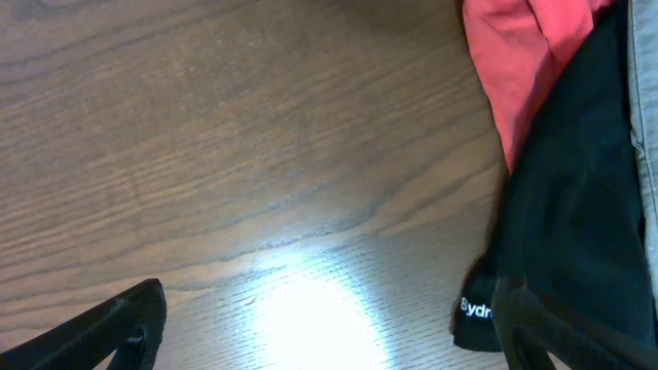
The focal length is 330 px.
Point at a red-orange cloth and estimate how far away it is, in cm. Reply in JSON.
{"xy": [526, 34], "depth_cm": 22.2}
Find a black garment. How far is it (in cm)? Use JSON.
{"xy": [565, 247], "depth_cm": 23.4}
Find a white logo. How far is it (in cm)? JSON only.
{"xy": [480, 309], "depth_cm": 25.0}
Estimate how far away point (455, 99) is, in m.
0.239
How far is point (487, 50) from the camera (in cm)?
22.3
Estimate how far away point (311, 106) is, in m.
0.243
